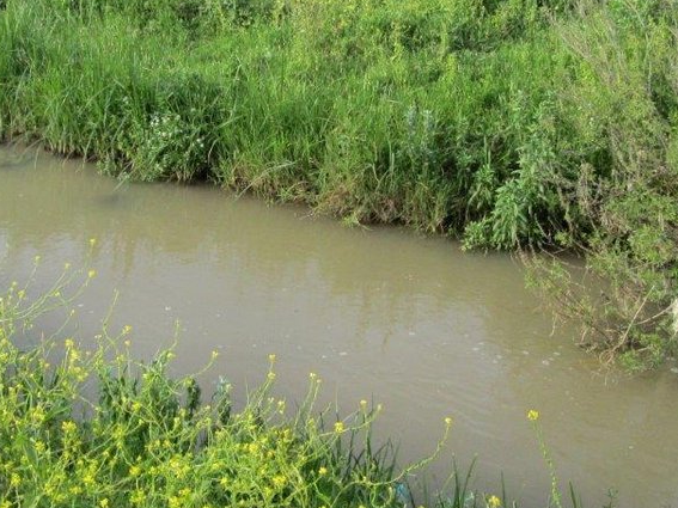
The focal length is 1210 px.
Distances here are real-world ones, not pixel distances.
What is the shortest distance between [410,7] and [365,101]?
1779 mm

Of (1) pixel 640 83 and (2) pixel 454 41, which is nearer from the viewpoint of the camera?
(1) pixel 640 83

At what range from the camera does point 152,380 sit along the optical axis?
4839 mm

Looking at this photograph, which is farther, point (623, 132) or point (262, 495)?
point (623, 132)

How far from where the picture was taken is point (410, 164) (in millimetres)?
8167

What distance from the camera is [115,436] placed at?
4.23 m

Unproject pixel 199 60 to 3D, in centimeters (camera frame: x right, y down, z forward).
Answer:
(-114, -158, 973)

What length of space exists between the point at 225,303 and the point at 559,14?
4.48 metres

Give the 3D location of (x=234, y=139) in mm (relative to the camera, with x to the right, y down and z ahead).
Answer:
(-759, -839, 8759)

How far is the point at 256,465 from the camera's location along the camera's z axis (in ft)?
12.9

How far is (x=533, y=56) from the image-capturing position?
9.13 m

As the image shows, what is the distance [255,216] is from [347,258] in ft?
2.95

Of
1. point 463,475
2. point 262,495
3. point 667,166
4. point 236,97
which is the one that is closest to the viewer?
point 262,495

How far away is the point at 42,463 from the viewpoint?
407cm

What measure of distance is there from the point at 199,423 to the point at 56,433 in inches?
23.7

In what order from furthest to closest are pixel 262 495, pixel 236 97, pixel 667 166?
1. pixel 236 97
2. pixel 667 166
3. pixel 262 495

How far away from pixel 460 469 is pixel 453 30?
520 cm

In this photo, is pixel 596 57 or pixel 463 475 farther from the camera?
pixel 596 57

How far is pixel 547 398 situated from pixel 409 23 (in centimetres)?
453

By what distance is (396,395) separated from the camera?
20.3ft

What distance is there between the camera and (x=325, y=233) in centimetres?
825

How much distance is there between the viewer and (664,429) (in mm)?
6055

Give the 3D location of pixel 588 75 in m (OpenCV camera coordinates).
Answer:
(1.52, -1.09, 7.46)
